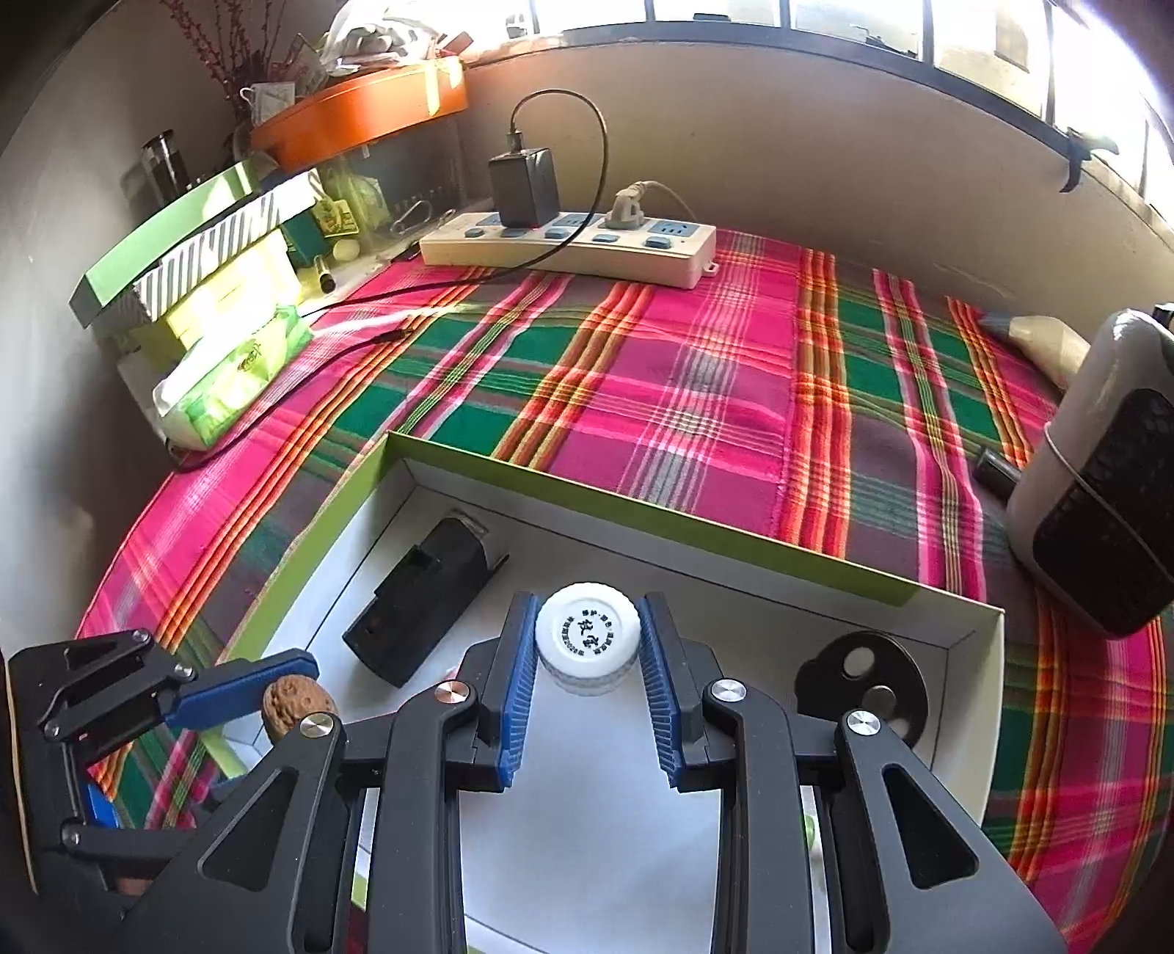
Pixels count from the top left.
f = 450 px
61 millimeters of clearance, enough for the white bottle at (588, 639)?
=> Yes
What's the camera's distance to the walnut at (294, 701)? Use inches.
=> Close to 4.0 inches.
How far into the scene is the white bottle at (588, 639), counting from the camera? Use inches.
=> I'd say 4.2 inches.
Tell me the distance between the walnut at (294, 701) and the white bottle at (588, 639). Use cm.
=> It comes to 8.9 centimeters.
